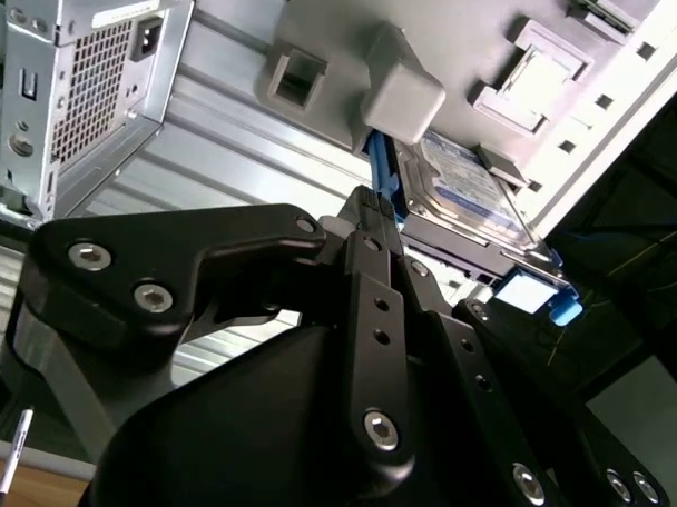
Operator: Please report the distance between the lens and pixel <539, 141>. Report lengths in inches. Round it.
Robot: Estimated at 13 inches.
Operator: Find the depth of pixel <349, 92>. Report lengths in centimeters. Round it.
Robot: 32 centimeters.
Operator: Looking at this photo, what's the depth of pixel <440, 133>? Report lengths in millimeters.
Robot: Depth: 336 millimeters.
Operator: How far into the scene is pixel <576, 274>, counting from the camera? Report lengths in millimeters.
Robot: 1378 millimeters.
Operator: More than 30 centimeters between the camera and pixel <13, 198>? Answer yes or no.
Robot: No
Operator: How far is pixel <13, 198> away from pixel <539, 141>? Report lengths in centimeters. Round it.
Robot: ~34 centimeters
